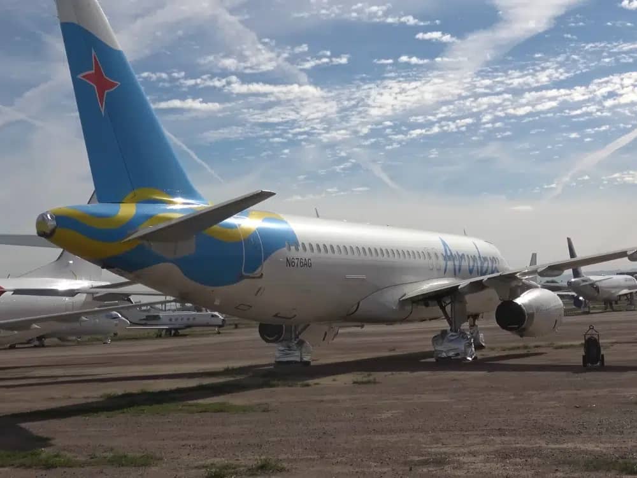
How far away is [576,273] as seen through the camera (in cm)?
7917

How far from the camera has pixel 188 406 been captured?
45.1 ft

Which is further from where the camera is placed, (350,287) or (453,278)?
(453,278)

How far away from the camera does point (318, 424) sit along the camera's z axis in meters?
11.1

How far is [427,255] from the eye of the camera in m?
25.4

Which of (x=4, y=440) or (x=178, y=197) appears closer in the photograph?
(x=4, y=440)

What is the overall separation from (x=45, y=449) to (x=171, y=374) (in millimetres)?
11933

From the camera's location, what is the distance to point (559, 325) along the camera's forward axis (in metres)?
21.9

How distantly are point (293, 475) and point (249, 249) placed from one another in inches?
371

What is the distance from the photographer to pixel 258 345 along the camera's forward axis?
37806 mm

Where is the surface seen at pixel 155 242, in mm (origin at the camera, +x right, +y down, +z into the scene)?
(-3159, 68, 14626)

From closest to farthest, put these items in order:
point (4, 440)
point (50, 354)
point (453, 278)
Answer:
1. point (4, 440)
2. point (453, 278)
3. point (50, 354)

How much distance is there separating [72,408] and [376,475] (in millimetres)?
8631

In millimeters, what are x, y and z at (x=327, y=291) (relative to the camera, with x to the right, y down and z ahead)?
(228, 1385, 19843)

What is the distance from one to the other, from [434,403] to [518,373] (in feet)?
18.8

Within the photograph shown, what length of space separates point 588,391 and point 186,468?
8399 mm

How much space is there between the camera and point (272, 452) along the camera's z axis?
29.8 feet

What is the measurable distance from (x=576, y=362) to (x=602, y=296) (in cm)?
6151

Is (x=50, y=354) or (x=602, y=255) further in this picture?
(x=50, y=354)

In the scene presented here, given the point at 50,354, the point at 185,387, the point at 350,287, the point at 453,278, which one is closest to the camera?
the point at 185,387

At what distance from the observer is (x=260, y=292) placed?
17306 mm

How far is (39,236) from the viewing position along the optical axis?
13.5m

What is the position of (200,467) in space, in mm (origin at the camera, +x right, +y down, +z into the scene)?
(-1295, 2504, 8281)
